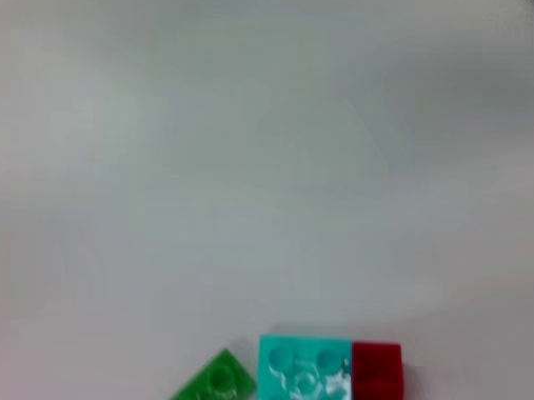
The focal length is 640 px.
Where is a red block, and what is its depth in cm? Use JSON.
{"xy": [378, 370], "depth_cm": 20.6}
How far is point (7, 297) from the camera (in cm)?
25.6
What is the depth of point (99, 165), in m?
0.278
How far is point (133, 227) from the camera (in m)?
0.259
